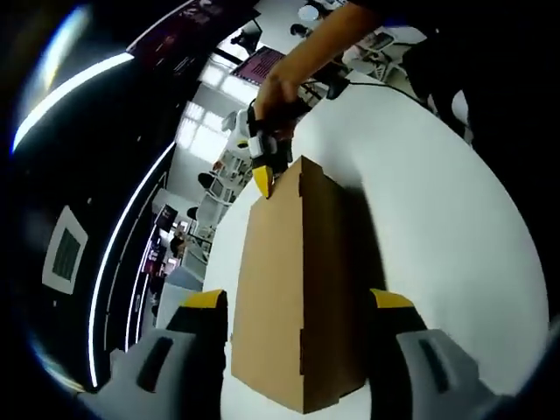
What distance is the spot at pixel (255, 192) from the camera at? The camera is separated from the spot at pixel (255, 192) by 705mm.
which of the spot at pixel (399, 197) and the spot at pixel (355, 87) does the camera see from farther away Between the spot at pixel (355, 87) and the spot at pixel (399, 197), the one that lies farther from the camera is the spot at pixel (355, 87).
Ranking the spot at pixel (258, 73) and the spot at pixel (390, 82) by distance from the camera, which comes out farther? Measured from the camera, the farther of the spot at pixel (258, 73) and the spot at pixel (390, 82) is the spot at pixel (390, 82).
